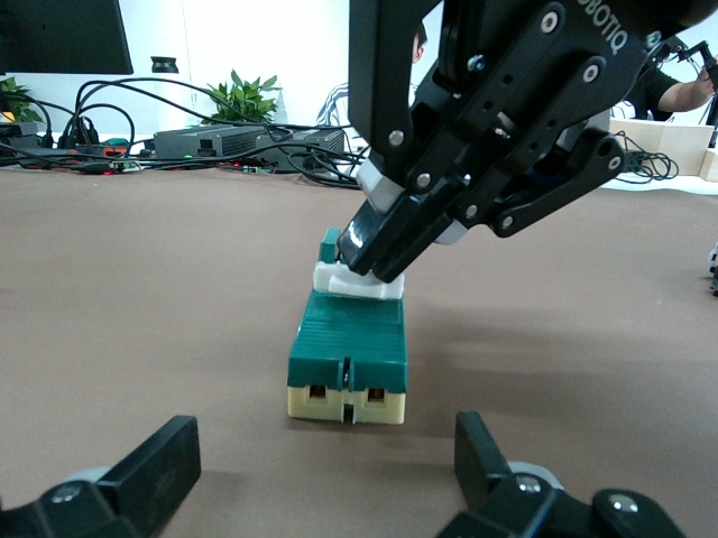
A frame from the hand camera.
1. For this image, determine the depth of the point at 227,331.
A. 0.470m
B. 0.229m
B
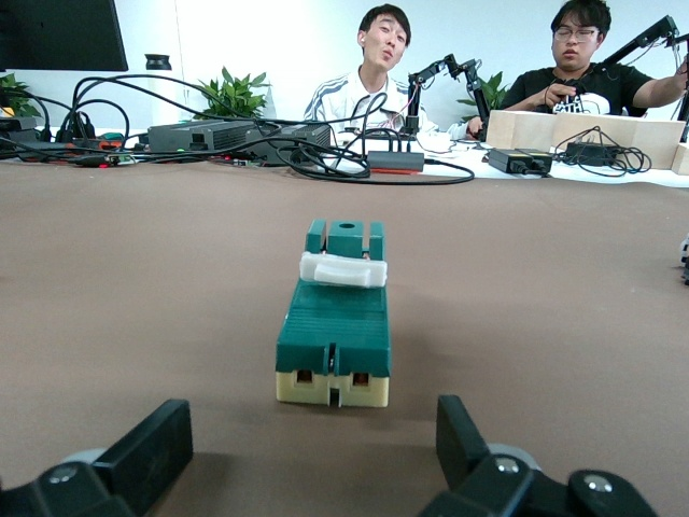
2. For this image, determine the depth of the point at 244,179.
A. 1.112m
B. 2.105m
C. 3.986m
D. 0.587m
D
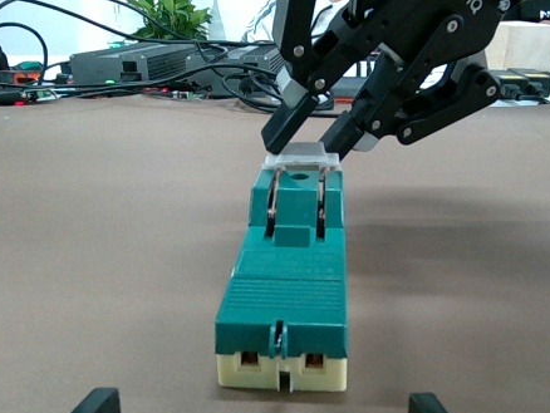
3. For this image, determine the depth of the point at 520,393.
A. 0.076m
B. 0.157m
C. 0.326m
B
